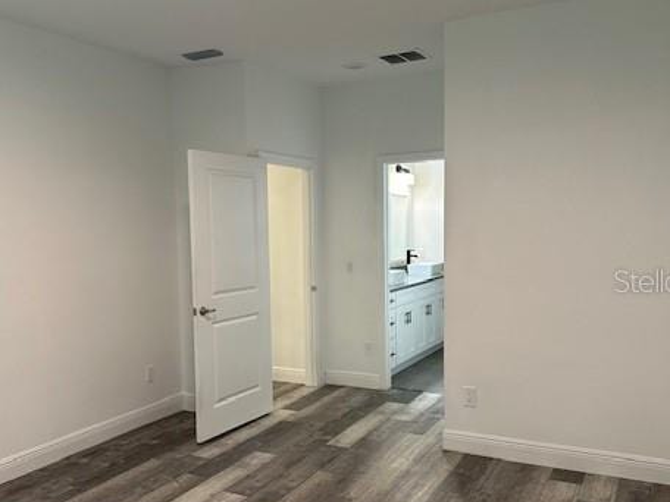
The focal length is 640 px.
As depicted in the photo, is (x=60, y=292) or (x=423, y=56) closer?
(x=60, y=292)

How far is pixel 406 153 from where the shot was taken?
5550 mm

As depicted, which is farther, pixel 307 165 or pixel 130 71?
pixel 307 165

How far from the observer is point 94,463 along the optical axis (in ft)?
12.8

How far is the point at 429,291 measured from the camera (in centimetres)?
717

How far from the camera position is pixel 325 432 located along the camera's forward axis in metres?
4.56

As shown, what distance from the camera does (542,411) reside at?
3.92 meters

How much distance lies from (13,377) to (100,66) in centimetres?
214

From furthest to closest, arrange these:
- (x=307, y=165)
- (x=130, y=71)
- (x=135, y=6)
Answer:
(x=307, y=165) → (x=130, y=71) → (x=135, y=6)

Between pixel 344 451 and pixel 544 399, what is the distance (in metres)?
1.29

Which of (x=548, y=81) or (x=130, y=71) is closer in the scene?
(x=548, y=81)

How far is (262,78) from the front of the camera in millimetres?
4990

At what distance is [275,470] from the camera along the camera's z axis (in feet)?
12.6

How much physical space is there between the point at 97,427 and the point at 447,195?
9.20 ft

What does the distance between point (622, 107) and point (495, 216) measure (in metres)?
0.88

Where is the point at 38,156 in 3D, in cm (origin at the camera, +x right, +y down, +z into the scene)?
(-183, -59, 386)

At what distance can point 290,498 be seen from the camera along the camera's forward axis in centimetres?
344

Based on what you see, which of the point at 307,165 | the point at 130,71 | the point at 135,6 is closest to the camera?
the point at 135,6

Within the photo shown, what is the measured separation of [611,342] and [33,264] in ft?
11.3

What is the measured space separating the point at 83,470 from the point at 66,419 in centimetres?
40

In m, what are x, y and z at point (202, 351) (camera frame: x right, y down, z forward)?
(-0.91, 0.69, 4.29)

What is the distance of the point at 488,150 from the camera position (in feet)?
13.1

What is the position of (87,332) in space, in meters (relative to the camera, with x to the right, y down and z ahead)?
(-1.67, 0.55, 4.18)
